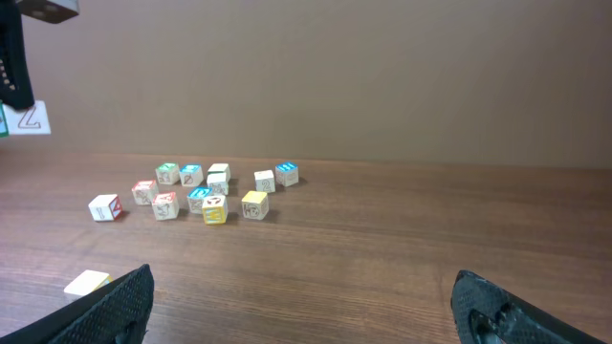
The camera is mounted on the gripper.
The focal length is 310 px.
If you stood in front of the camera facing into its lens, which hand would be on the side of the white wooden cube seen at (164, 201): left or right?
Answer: right
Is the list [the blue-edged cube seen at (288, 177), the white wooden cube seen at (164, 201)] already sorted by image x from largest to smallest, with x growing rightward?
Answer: yes
